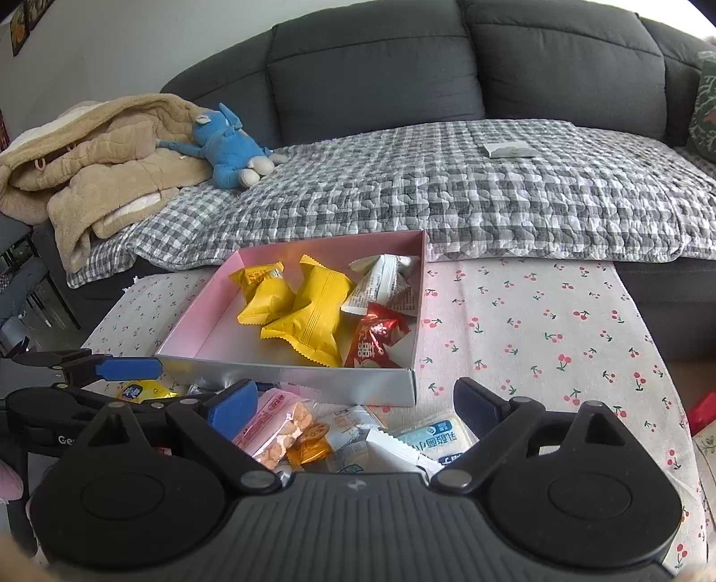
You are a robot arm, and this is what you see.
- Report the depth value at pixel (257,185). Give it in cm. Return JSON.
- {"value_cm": 61.9}
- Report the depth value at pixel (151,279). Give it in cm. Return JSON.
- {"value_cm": 52.9}
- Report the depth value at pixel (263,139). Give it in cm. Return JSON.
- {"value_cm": 85.2}
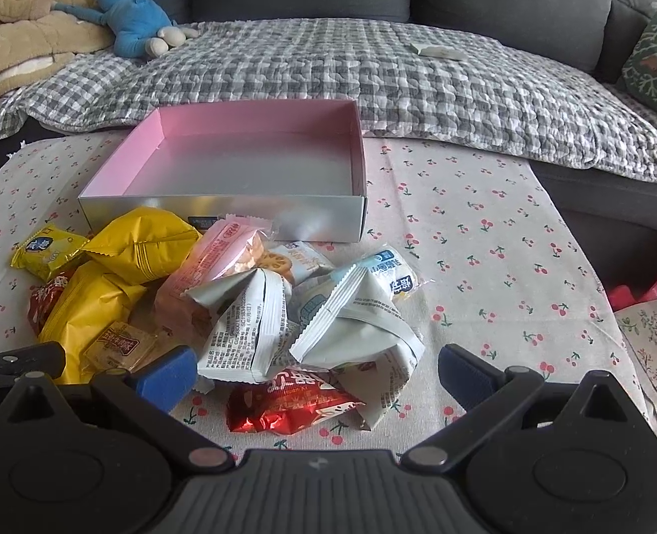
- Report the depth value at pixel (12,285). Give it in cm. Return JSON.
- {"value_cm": 25.5}
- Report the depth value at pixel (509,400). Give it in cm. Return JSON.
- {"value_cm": 7.3}
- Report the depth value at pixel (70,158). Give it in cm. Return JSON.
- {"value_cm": 40.4}
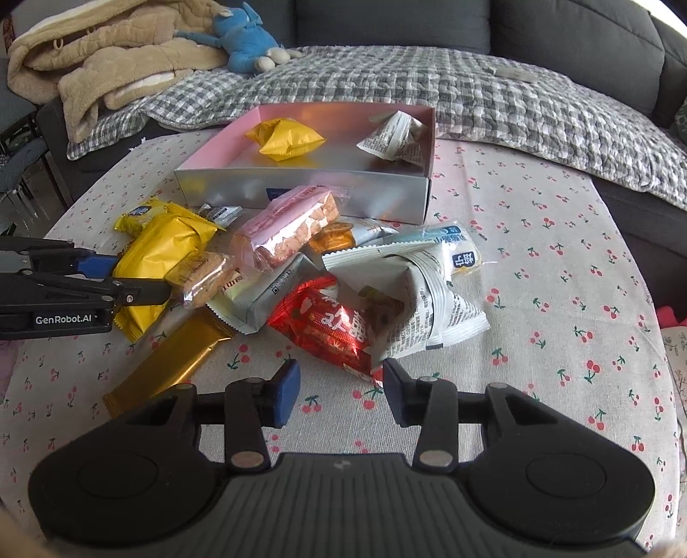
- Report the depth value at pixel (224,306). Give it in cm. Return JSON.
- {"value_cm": 19.6}
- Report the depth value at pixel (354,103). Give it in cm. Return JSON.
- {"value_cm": 35.7}
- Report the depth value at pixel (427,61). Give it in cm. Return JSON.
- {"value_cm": 47.5}
